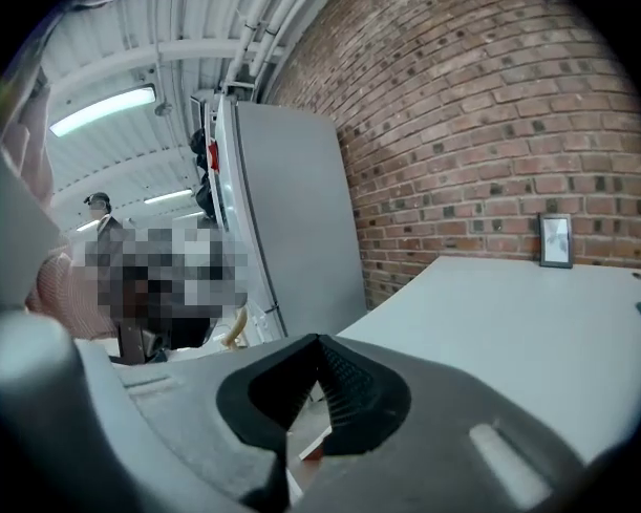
> What's the range from the camera to the spot at pixel <234, 154> (inches)?
18.0 inches.
> Tell me: the spot at pixel <365, 114> or the spot at pixel <259, 161>, which is nearer the camera?
The spot at pixel <259, 161>.
> What's the range from the camera to the spot at pixel <439, 190> (inches)?
19.3 inches.
> Is the spot at pixel <370, 273> or is the spot at pixel <420, 193> the farther one from the camera?
The spot at pixel <370, 273>.
> depth of the spot at pixel <310, 225>
Use inches.
25.7 inches.
